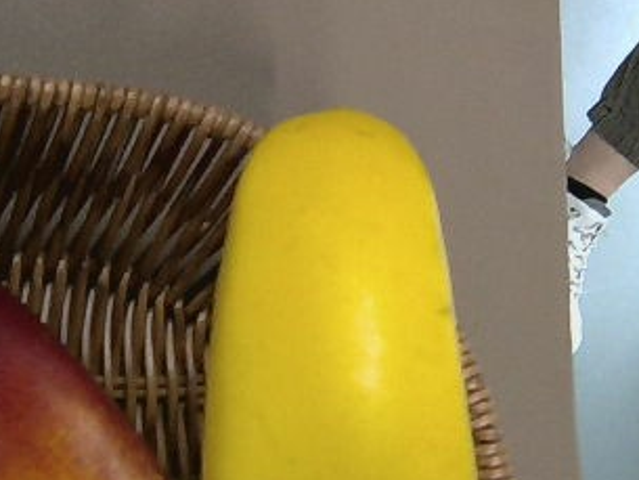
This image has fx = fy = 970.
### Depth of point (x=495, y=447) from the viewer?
24.5cm

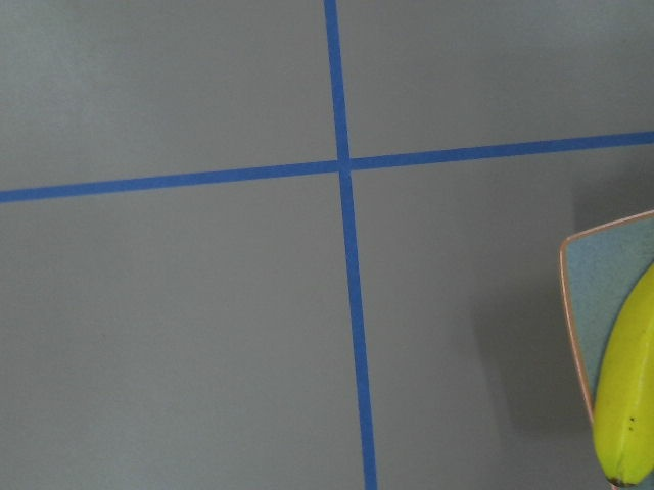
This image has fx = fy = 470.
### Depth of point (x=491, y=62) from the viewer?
39.1cm

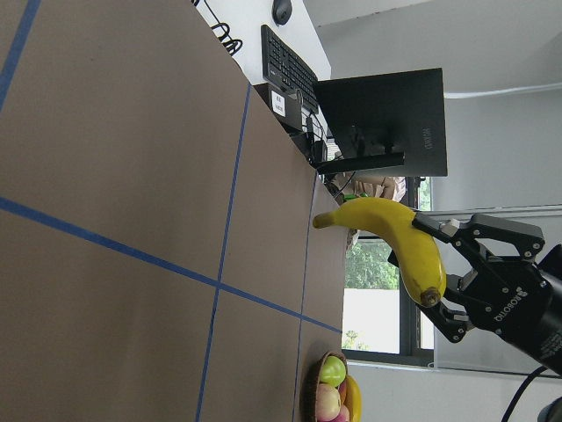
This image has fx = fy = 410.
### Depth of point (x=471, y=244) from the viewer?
39.6cm

